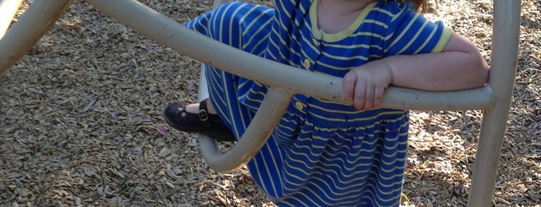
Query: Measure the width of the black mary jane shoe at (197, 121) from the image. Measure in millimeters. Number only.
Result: 60
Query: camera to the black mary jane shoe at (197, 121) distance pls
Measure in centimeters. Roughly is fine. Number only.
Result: 185
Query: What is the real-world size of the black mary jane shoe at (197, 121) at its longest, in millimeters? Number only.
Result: 135
